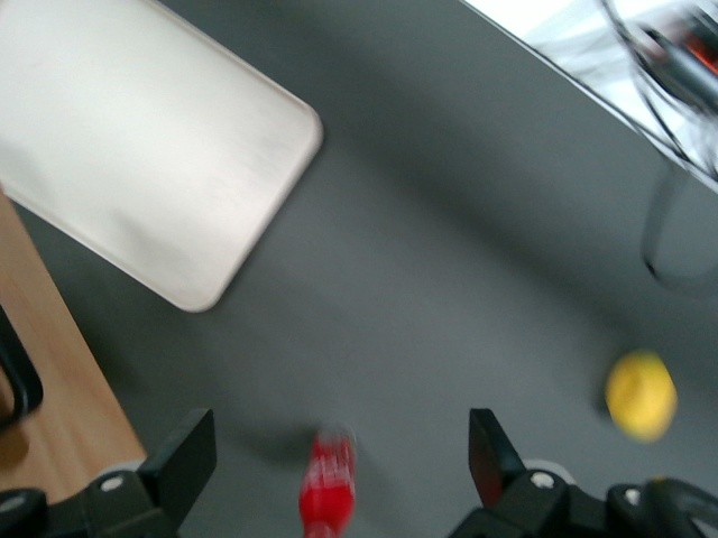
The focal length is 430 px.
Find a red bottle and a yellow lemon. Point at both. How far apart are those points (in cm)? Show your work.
Red bottle: at (328, 484), depth ≈ 40.8 cm
Yellow lemon: at (642, 398), depth ≈ 45.6 cm
Gap across the image ≈ 33.7 cm
Depth gap = 45.6 - 40.8 = 4.8 cm
Total distance = sqrt(gap across the image^2 + depth gap^2) = sqrt(33.7^2 + 4.8^2) = 34.0 cm
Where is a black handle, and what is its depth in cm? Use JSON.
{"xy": [24, 380], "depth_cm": 26.6}
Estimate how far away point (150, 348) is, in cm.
50.5
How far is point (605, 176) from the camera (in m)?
0.490
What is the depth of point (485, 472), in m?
0.120
